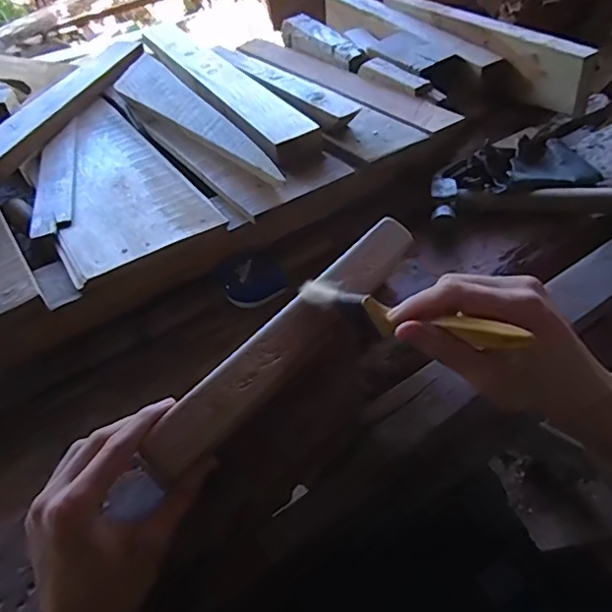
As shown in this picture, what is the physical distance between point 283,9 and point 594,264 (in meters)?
1.449

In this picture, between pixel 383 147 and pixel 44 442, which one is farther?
pixel 383 147

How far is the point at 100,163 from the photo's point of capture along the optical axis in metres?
0.647

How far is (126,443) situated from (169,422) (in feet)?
0.095

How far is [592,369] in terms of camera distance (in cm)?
34.7

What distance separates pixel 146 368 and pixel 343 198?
26.8 centimetres

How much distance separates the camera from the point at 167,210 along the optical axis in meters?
0.561

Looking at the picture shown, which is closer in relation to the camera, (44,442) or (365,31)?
(44,442)

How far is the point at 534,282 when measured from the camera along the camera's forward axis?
1.145ft

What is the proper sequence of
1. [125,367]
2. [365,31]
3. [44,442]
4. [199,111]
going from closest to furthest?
[44,442]
[125,367]
[199,111]
[365,31]

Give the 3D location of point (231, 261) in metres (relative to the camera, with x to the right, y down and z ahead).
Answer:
(-0.075, -0.045, 0.557)

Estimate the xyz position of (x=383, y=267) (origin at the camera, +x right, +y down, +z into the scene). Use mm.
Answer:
(66, -33, 469)

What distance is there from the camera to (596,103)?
0.761 metres

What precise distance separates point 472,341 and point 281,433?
18.1 centimetres

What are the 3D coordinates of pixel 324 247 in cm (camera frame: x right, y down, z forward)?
(2.0, -6.5, 60.8)

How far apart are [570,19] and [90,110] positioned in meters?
1.089

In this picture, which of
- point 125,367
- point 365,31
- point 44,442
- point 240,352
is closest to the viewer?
point 240,352

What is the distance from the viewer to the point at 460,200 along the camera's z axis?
23.92 inches

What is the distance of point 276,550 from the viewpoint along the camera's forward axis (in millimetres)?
405

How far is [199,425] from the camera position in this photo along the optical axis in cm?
36.7

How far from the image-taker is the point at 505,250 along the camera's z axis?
56.9 centimetres

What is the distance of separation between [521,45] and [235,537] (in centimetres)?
67.2

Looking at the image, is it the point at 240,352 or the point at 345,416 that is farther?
the point at 345,416
